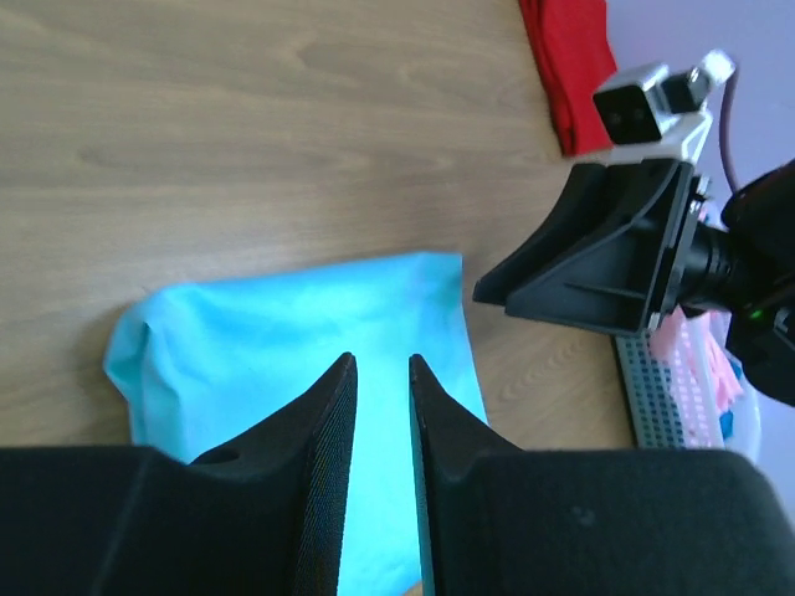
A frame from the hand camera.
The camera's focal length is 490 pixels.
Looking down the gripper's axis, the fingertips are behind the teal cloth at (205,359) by 4 centimetres.
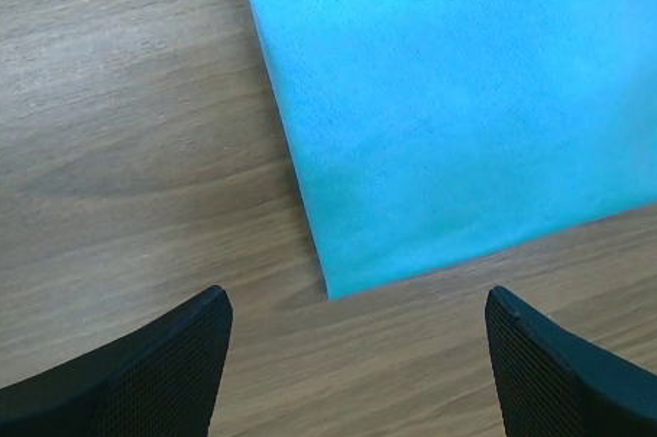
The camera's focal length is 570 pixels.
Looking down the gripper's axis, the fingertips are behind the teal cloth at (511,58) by 10 centimetres.
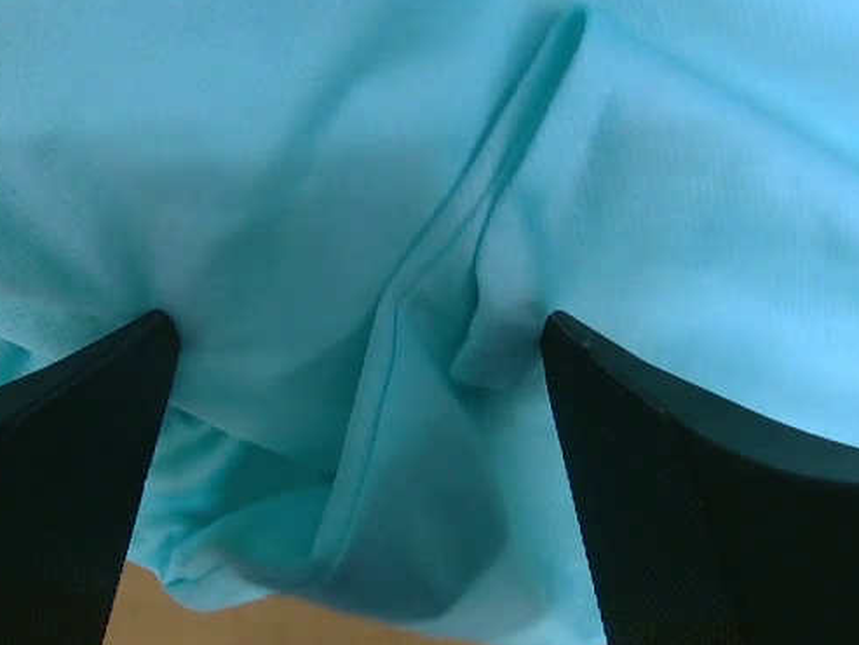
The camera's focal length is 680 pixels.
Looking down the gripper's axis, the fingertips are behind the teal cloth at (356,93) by 3 centimetres.
